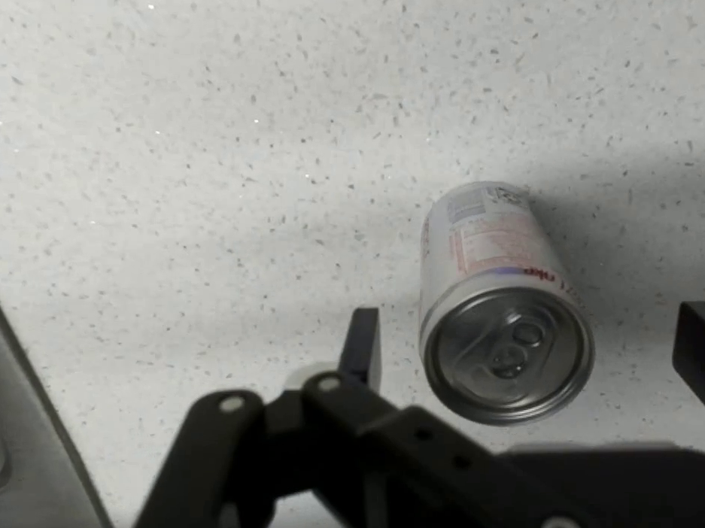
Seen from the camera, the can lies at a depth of seventeen centimetres.
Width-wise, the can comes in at five centimetres.
